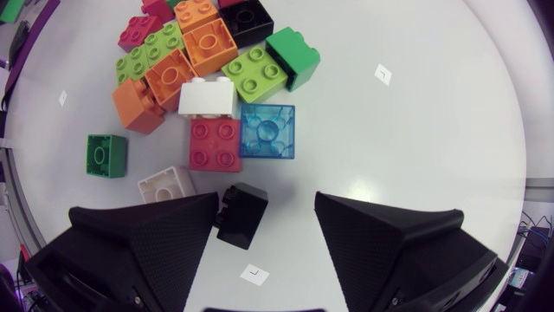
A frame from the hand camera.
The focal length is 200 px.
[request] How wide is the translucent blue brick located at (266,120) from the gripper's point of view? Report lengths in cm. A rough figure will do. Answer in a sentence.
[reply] A gripper closing on the translucent blue brick located at (266,120) needs an opening of about 3 centimetres.
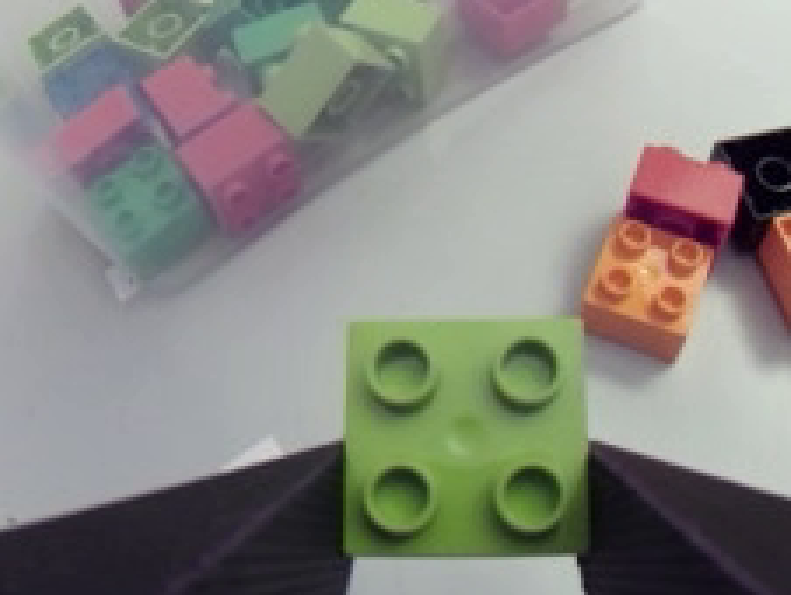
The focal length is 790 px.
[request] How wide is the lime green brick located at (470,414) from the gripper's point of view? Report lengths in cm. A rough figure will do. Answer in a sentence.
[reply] A gripper closing on the lime green brick located at (470,414) needs an opening of about 3 centimetres.
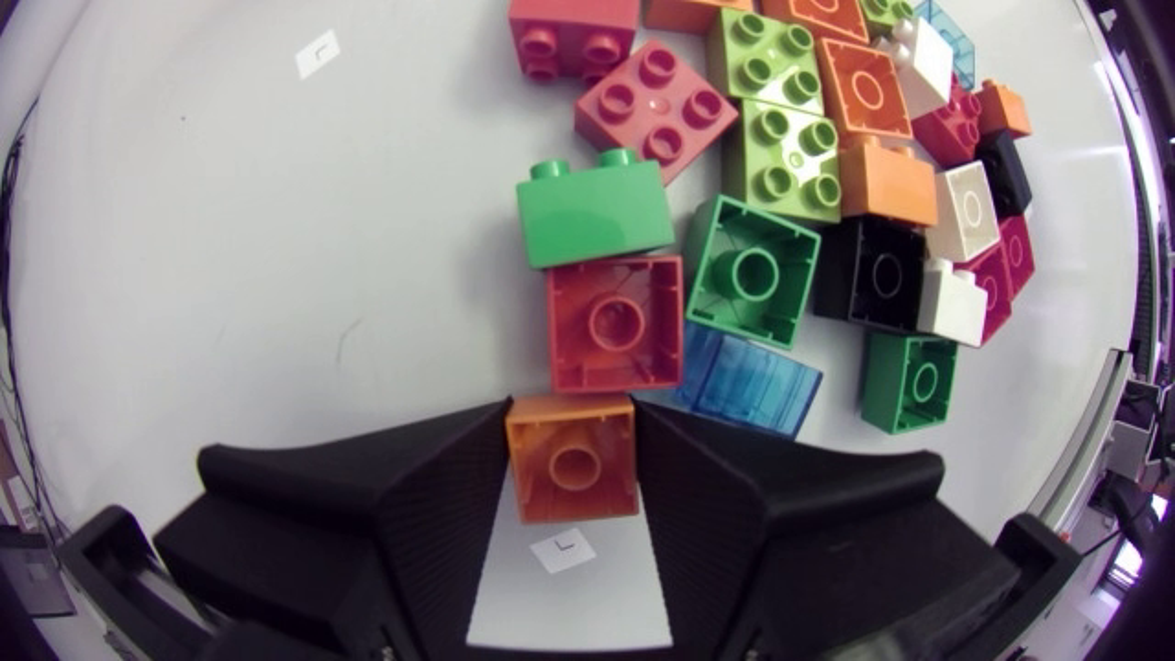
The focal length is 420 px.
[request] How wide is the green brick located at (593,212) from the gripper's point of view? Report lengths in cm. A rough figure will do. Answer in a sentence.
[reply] A gripper closing on the green brick located at (593,212) needs an opening of about 2 centimetres.
